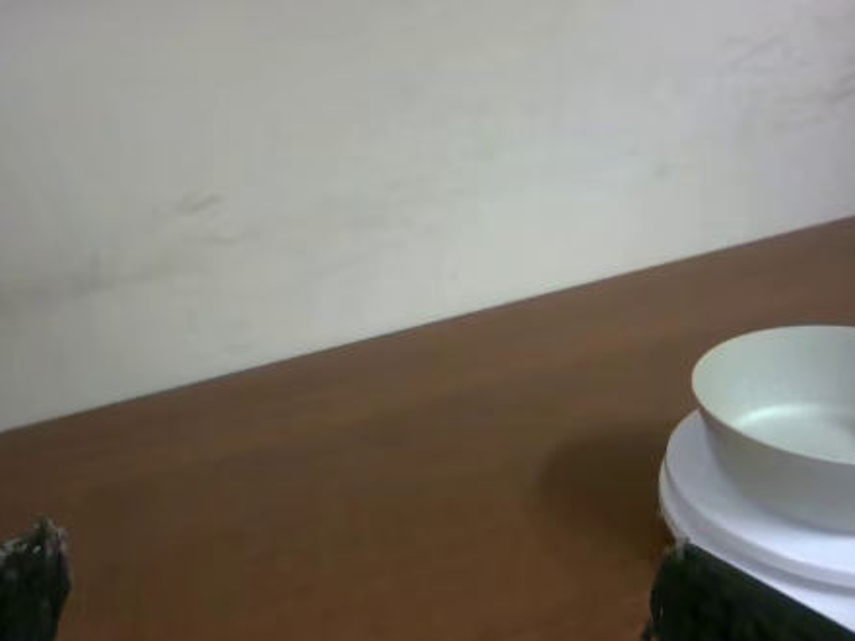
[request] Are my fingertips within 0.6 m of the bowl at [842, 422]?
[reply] Yep
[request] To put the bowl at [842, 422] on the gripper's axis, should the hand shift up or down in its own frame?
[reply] Down
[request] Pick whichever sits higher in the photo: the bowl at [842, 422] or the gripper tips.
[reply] The bowl at [842, 422]
